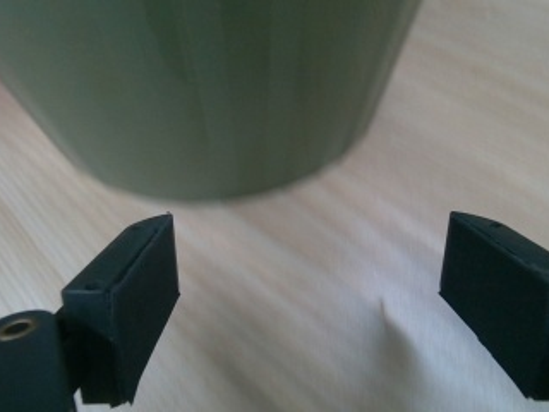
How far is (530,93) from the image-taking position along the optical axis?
18.2 centimetres

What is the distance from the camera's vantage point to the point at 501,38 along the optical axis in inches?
8.27

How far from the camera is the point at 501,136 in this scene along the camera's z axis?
0.540 ft

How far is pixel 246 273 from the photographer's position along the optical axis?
0.414 ft

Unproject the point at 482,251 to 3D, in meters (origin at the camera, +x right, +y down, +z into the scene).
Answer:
(0.044, 0.010, 0.078)

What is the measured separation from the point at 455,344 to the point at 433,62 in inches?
5.79

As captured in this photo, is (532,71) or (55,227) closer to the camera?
(55,227)

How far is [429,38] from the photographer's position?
209 millimetres

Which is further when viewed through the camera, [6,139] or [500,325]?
[6,139]

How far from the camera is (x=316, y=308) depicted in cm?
12.0

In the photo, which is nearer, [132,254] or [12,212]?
[132,254]

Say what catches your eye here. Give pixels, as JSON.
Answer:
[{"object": "bucket wall", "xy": [196, 88]}]

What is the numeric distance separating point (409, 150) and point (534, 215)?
5.3 cm

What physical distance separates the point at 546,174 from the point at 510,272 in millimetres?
109

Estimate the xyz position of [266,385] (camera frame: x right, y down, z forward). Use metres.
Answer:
(-0.002, 0.051, 0.107)

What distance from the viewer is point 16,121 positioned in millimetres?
167

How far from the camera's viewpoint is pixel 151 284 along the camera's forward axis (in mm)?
77

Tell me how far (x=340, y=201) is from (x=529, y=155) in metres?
0.09
